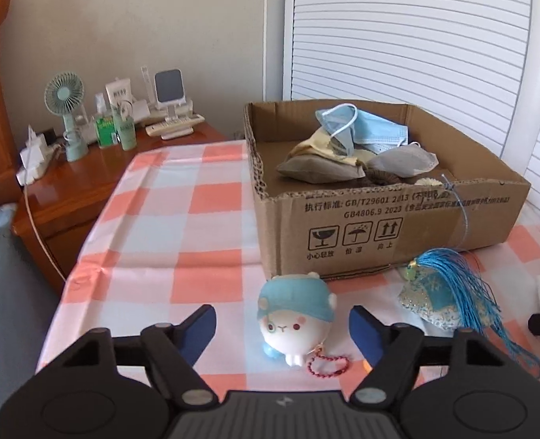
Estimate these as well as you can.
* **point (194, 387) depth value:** 2.4 in
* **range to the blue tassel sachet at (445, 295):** 6.7 in
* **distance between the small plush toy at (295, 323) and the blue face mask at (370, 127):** 12.2 in
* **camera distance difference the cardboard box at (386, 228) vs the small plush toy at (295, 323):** 1.7 in
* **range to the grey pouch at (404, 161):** 11.1 in
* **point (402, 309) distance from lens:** 7.5 in
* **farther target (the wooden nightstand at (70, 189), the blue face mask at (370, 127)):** the wooden nightstand
